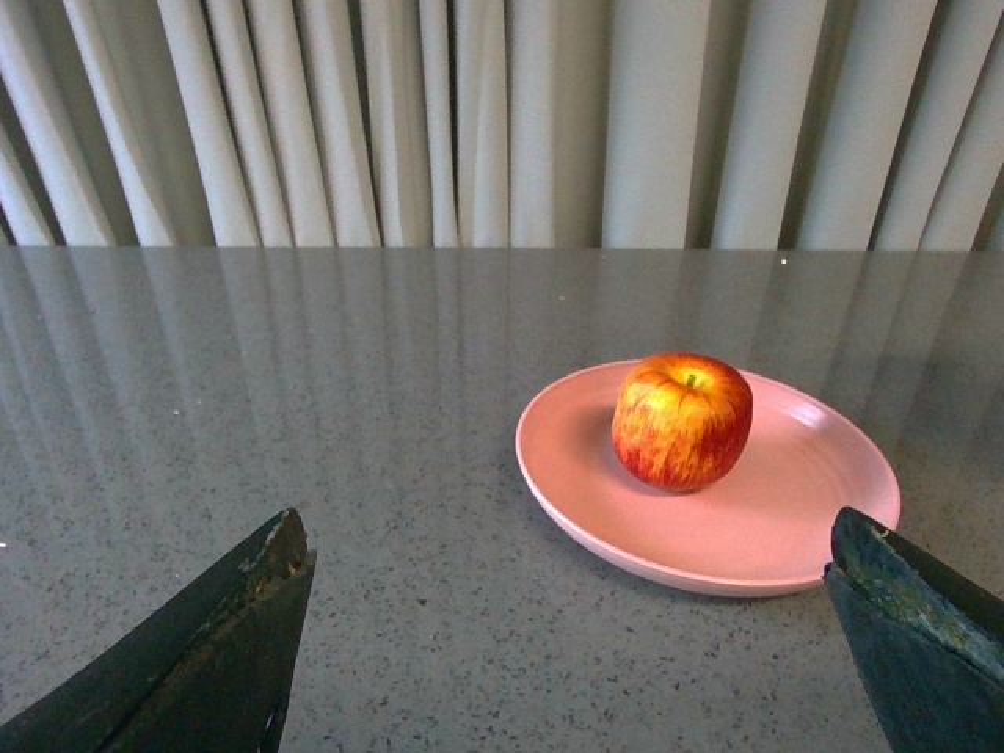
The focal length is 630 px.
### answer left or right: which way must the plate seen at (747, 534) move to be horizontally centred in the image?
left

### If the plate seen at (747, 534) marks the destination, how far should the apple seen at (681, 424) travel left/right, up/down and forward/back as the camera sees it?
36 millimetres to the right, 56 millimetres down, 10 millimetres forward

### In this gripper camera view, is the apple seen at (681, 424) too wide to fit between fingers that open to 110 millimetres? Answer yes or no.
no

